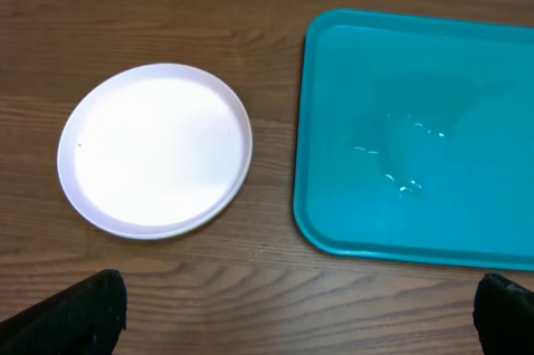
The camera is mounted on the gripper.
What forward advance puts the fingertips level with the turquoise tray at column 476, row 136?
12.2 inches
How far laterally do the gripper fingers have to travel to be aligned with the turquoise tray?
Right 7.8 inches
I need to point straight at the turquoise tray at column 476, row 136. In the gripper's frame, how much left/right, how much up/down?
Right 7.8 inches / down 3.2 inches
